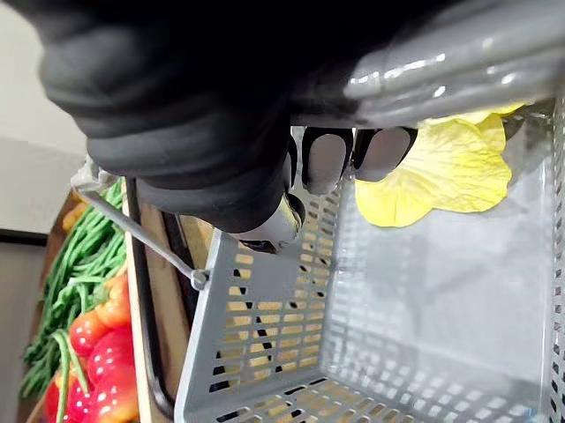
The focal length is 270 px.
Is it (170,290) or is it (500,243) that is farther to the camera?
(170,290)

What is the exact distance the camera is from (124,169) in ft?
0.199

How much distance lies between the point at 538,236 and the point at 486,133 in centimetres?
9.7

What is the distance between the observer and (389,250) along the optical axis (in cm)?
29.5

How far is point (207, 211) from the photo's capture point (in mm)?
75

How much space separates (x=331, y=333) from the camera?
0.316 meters

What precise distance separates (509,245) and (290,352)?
0.231m

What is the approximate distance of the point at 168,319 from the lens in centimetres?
39.5

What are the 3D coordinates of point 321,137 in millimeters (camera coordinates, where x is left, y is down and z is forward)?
(-15, -26, 84)

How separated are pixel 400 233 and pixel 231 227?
25.4cm

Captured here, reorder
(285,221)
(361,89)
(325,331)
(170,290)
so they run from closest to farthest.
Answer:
(361,89) → (285,221) → (325,331) → (170,290)

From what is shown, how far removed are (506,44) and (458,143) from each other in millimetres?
232

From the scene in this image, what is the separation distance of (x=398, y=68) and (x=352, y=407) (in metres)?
0.290

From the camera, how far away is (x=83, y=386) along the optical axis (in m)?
0.368

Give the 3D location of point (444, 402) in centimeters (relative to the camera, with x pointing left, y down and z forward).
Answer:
(-15.4, 16.5, 23.8)

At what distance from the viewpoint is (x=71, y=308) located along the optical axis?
1.839 ft

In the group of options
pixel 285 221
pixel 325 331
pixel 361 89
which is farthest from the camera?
pixel 325 331

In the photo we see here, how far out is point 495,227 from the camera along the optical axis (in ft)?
0.778

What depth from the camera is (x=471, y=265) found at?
24.6 cm

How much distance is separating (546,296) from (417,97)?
0.844ft

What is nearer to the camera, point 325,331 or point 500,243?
point 500,243

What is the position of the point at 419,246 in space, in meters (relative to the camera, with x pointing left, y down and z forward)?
(-0.151, 0.027, 0.276)

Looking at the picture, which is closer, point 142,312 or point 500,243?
point 500,243
